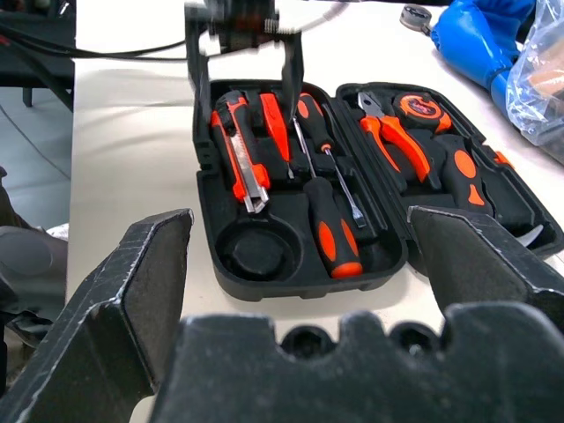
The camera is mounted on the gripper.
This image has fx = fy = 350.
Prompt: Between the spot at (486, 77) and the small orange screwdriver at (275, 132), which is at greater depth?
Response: spot at (486, 77)

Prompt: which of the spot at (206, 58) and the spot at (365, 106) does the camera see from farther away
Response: spot at (365, 106)

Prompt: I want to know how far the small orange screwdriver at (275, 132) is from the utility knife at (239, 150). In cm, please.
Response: 4.2

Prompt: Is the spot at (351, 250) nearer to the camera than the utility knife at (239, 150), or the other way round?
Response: spot at (351, 250)

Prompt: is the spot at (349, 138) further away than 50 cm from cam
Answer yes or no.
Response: no

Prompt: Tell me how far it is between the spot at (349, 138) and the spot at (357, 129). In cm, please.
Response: 1.9

